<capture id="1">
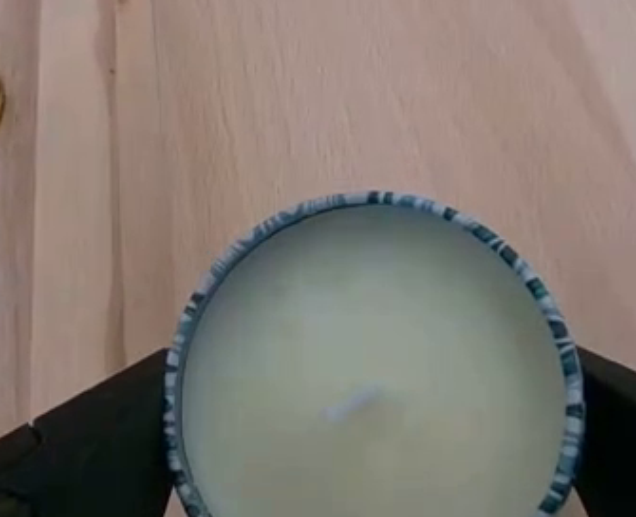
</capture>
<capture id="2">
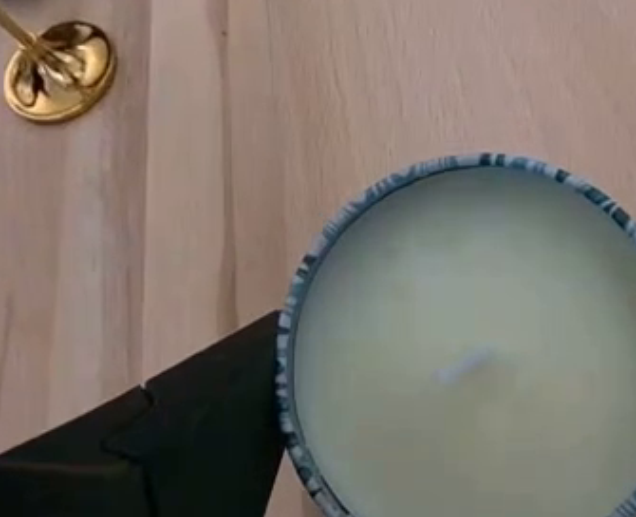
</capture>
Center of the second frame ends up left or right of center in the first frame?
Left
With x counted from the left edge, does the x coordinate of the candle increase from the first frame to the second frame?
Yes
